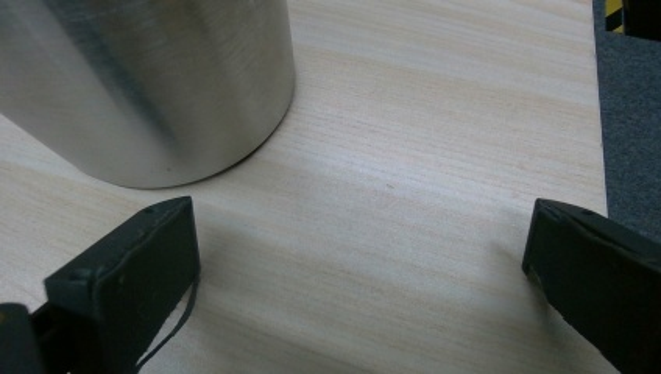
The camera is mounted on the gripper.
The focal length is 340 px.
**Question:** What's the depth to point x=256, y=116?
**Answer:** I'd estimate 0.107 m.

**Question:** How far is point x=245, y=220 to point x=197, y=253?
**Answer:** It comes to 0.023 m.

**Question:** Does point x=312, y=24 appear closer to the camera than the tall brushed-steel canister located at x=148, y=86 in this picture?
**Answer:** No

